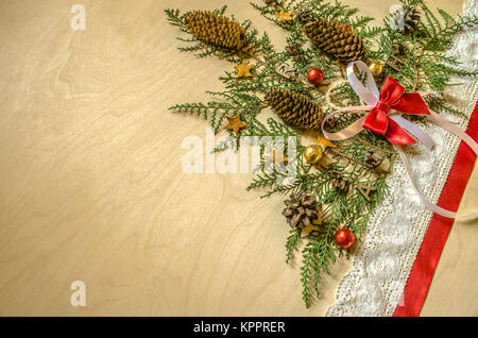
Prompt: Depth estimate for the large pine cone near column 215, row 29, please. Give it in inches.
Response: Its depth is about 18.4 inches.

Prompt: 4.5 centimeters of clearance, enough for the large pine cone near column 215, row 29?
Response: yep

